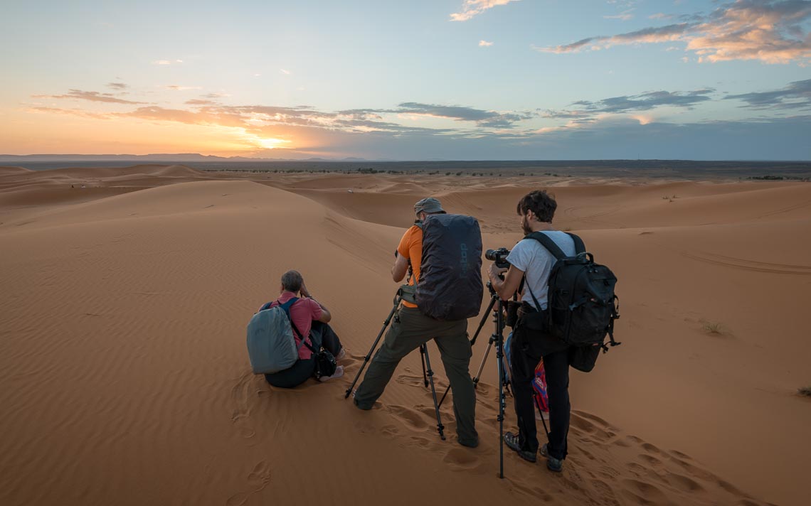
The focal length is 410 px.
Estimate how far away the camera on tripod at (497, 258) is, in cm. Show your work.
Endpoints: (484, 253), (509, 253)
Physical span ≈ 20.8 cm
Apparent span = 509 − 484 = 25 px
Depth = focal length × physical span / apparent span = 410 × 20.8 / 25 = 341.1 cm
